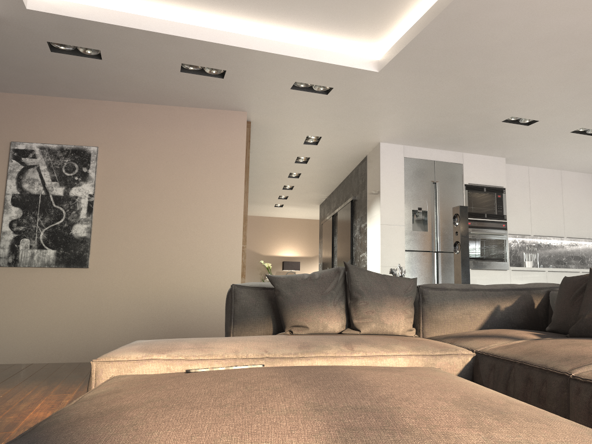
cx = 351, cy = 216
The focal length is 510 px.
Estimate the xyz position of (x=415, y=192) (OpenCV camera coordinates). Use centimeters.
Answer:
(80, -30, 642)

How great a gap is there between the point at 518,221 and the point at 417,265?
194cm

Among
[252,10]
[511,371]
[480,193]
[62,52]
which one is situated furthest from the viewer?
[480,193]

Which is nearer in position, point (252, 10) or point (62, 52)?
point (252, 10)

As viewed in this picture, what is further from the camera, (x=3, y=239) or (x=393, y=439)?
(x=3, y=239)

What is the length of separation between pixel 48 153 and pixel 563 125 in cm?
530

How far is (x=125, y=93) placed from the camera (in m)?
4.84

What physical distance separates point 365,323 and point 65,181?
3.66 meters

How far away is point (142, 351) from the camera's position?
6.59 feet

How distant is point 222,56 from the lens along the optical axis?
406 centimetres

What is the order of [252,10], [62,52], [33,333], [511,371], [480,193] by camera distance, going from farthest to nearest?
[480,193] → [33,333] → [62,52] → [252,10] → [511,371]

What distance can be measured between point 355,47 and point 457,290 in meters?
2.33

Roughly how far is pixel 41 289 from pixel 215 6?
302 centimetres

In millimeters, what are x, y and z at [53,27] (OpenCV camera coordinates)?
(-2130, -1353, 3631)

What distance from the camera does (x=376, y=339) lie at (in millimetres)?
2350

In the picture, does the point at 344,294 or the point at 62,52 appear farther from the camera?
the point at 62,52

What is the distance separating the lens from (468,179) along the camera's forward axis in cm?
674

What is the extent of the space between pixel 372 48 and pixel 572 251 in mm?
5317

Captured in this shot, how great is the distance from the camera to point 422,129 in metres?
5.82

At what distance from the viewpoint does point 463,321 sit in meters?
2.93

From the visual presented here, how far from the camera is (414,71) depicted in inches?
170

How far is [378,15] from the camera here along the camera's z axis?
3.80m

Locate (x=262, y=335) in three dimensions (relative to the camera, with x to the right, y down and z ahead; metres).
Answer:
(-0.48, 0.63, 2.71)
